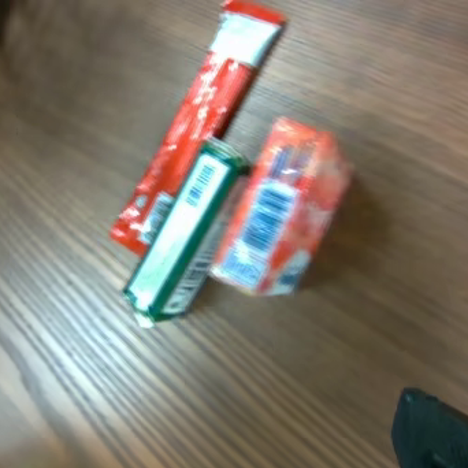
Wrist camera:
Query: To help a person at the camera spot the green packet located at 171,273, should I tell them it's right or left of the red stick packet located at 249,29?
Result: left
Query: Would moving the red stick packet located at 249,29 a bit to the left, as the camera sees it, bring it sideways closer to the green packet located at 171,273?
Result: yes
